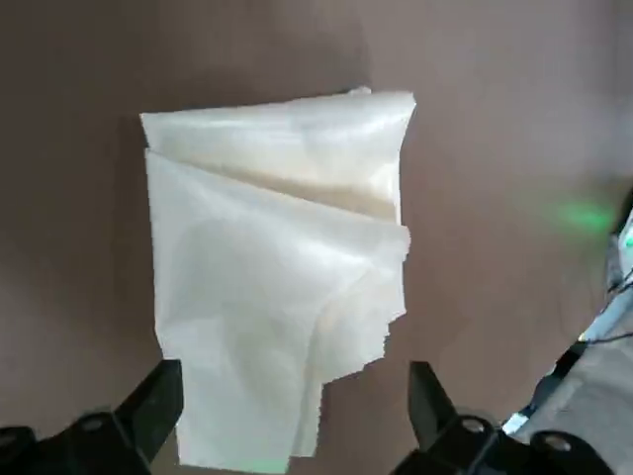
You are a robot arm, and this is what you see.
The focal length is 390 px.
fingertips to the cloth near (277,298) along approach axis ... 8.4 centimeters
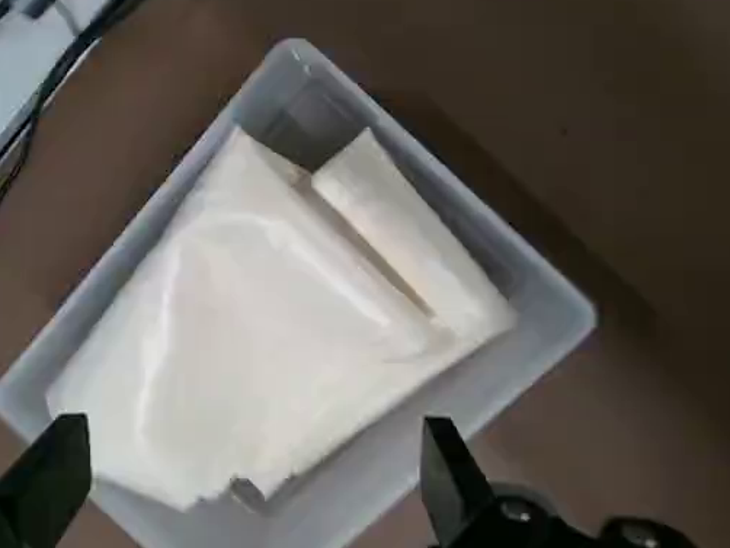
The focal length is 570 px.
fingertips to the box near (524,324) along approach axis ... 22.2 centimeters
